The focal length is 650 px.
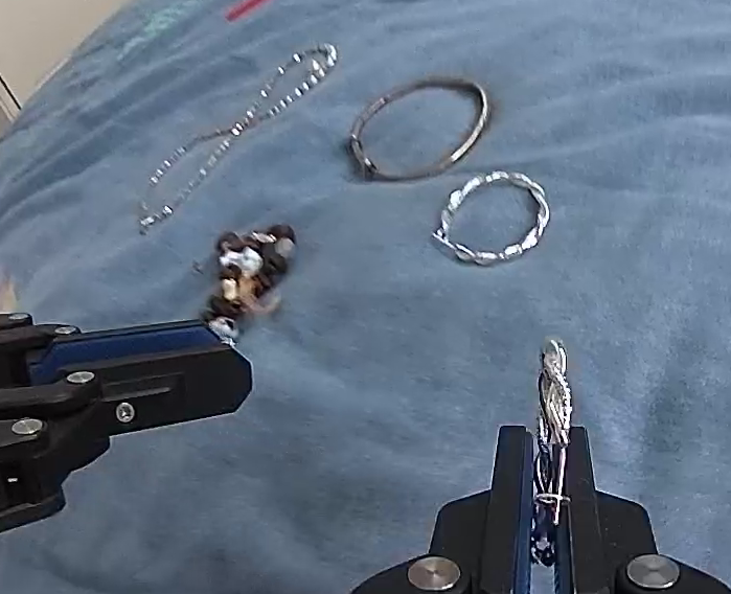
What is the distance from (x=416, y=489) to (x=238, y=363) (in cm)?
6.0

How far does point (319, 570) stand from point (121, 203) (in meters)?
0.273

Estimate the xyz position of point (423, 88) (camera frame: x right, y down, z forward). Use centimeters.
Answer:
(2.6, -10.4, 31.2)

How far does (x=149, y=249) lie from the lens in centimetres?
32.6

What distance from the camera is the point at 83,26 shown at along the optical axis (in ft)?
3.977

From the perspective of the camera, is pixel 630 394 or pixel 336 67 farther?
pixel 336 67

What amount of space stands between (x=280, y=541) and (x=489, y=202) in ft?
0.461

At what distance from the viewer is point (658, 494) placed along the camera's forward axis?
14.5 cm

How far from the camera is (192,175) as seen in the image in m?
0.353

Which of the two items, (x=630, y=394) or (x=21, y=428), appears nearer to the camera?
(x=21, y=428)

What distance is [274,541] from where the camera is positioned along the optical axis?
0.623 ft

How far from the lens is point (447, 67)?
1.030ft

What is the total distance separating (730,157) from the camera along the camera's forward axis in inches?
7.92

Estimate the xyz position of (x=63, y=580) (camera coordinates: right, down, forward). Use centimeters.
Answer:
(-13.1, 11.2, 22.7)

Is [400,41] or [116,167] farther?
[116,167]

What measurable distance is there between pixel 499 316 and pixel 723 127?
0.383 ft

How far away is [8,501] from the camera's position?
109 millimetres

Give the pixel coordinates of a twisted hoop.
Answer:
(555, 393)
